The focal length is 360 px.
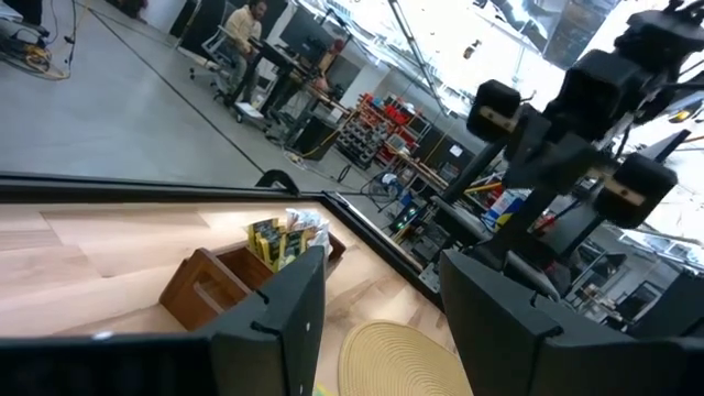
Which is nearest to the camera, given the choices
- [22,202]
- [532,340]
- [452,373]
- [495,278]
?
[532,340]

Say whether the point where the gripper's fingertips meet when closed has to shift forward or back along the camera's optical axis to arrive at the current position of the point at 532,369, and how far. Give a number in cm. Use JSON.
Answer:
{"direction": "back", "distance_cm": 4.8}

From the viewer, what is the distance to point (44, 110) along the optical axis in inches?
74.58

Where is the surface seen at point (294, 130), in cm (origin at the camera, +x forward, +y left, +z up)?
(387.3, 65.8, 77.8)

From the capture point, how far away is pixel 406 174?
171.05 inches

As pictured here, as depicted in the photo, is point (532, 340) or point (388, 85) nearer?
point (532, 340)

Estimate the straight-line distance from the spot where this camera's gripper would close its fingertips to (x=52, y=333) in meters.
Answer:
0.273

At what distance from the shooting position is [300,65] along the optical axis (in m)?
3.857

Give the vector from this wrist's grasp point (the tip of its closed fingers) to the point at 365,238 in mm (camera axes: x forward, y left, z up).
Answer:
(682, -14, -61)

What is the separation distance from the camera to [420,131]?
15.172ft

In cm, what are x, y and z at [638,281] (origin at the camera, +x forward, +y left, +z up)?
(382.9, -308.9, -86.1)

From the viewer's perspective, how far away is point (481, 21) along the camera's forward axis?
4.299 metres

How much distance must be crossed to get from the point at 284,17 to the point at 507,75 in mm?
2782

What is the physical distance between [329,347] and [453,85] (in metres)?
4.751

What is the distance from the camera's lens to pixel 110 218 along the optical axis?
37.8 centimetres

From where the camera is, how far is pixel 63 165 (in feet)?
5.334

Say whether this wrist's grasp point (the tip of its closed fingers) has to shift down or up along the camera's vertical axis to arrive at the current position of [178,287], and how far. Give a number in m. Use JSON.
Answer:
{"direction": "down", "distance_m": 0.059}

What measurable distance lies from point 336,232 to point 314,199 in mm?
108

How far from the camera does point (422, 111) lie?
15.325ft

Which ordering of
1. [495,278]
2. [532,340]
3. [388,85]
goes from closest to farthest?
[532,340], [495,278], [388,85]

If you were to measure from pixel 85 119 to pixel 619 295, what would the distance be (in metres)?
5.038

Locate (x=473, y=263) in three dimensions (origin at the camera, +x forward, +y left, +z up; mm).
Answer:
(94, -31, -16)

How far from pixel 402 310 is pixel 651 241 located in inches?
185.39

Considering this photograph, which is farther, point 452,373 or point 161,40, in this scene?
point 161,40

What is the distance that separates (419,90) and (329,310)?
4.581 meters

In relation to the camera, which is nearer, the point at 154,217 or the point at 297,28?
the point at 154,217

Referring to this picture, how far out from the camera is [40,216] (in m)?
0.325
